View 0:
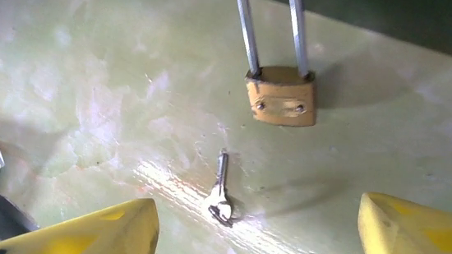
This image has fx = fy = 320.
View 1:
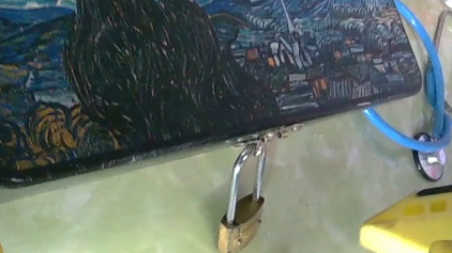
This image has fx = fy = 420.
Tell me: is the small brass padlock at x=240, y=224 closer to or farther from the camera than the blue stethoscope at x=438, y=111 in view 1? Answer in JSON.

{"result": "closer"}

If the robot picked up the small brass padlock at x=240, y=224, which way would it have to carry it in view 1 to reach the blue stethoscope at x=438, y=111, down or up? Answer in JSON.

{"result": "up"}

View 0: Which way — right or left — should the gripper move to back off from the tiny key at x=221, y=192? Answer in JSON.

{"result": "right"}

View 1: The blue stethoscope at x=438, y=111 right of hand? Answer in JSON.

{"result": true}

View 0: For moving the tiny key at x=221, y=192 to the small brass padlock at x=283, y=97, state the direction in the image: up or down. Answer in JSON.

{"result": "up"}

